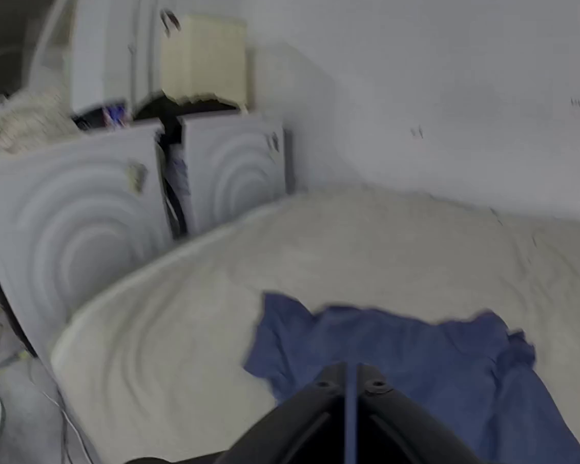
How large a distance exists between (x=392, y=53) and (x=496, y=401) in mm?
1253

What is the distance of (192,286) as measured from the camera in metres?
0.57

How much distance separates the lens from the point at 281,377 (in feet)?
1.12

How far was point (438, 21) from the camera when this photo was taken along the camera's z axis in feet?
2.83

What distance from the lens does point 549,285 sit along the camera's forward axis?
0.42 meters

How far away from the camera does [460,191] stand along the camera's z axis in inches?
41.25

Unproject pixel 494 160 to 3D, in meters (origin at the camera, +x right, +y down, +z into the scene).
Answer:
(0.782, -0.291, 0.923)

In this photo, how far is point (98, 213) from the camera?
0.71 meters

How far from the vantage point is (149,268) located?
658 millimetres

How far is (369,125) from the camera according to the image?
1.20 meters

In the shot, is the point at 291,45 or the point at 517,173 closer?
the point at 517,173

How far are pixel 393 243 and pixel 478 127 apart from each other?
2.257ft

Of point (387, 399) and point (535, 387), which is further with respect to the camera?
point (535, 387)

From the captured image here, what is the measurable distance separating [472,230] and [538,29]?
866 millimetres

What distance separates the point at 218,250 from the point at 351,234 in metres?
0.34

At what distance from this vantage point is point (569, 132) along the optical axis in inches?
27.26

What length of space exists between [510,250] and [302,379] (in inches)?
23.64

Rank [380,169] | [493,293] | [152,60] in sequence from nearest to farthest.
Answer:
[493,293]
[380,169]
[152,60]

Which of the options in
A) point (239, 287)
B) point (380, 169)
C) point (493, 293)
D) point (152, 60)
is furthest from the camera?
point (152, 60)

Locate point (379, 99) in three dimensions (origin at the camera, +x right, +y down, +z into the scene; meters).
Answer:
(0.363, -0.579, 1.133)

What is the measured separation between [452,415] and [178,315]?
45.1 cm

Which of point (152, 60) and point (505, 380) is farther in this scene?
point (152, 60)

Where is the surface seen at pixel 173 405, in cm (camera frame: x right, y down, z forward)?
(-15.9, 21.5, 31.8)
